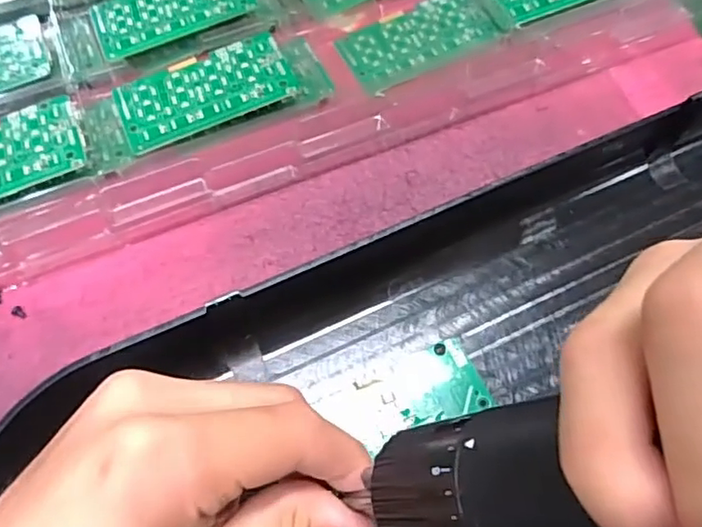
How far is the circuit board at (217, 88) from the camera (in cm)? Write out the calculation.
Endpoints: (120, 124), (288, 60)
True size ≈ 9.8 cm
Apparent size = √((288 − 120)² + (124 − 60)²) = 180 px
Focal length ≈ 590 px
Distance = focal length × true size / apparent size = 590 × 9.8 / 180 = 32.1 cm
